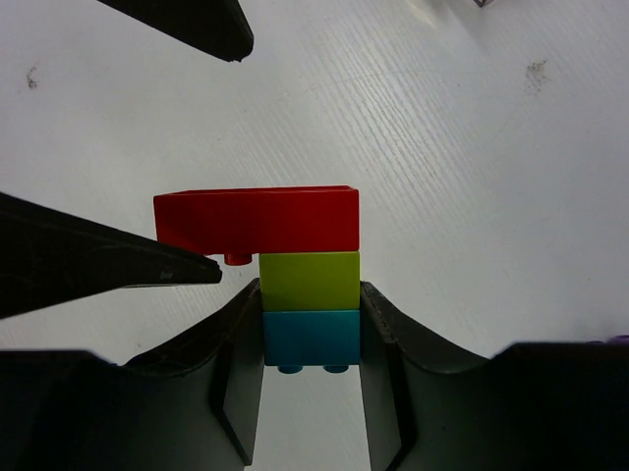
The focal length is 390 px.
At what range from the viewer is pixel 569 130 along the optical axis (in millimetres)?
236

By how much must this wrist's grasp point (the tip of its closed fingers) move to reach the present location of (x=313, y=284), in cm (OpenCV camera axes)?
(0.1, -0.5, -2.5)

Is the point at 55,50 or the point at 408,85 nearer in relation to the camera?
the point at 408,85

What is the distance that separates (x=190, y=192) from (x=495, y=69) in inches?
8.51

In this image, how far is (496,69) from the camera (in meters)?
0.244

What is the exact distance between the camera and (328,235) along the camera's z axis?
0.121m

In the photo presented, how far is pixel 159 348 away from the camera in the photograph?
0.083 metres

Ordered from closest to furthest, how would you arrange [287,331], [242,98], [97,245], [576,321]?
1. [97,245]
2. [287,331]
3. [576,321]
4. [242,98]

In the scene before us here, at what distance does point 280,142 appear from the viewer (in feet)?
0.852

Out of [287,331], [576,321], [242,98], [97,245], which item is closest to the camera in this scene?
[97,245]

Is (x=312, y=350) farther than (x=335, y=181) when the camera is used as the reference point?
No

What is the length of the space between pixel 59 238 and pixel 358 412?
225 millimetres

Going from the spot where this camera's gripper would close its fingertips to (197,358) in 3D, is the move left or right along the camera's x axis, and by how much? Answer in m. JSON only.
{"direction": "left", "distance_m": 0.022}

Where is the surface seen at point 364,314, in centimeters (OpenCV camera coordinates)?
(1.6, 2.4, 11.4)

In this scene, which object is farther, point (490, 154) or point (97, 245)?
point (490, 154)

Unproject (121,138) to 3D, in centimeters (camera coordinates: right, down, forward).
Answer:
(-13.6, -6.8, 27.6)

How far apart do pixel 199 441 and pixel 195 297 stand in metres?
0.206

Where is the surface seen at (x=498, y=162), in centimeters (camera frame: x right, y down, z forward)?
(11.7, -4.5, 24.0)

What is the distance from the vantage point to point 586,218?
23.1 cm

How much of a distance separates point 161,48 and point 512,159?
0.251m

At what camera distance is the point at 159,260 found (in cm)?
8.3

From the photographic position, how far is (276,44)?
0.265m

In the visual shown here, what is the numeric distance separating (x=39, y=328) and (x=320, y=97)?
0.258 m

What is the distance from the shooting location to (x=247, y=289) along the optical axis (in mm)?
132

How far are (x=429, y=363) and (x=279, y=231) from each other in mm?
66

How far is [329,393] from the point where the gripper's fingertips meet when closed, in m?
0.126

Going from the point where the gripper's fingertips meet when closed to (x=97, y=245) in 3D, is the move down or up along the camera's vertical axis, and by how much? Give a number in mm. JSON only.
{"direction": "up", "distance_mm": 19}
